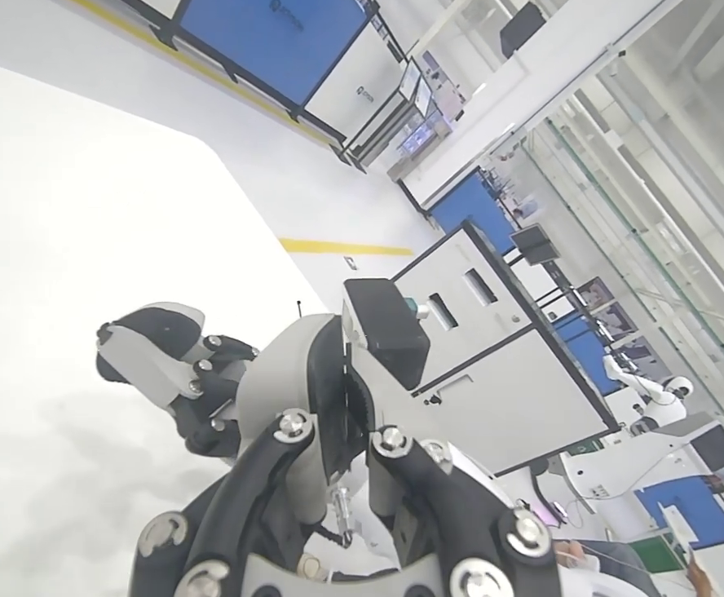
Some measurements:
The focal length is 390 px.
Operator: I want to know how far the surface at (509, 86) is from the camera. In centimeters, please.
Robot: ~341.0 centimeters
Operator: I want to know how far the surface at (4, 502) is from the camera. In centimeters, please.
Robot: ~19.4 centimeters
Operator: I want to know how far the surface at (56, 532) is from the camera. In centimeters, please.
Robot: ~20.4 centimeters
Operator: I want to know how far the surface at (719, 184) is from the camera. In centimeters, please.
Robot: ~346.5 centimeters
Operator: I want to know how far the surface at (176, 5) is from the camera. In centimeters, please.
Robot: ~202.9 centimeters
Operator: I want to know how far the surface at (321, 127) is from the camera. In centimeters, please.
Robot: ~351.1 centimeters
